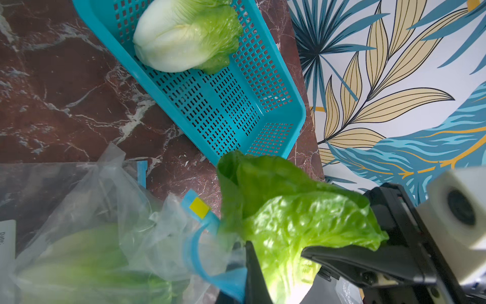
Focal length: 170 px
Input: From the fingertips, how far forward (along the gripper axis) is the basket at [238, 108]?
Output: 356 mm
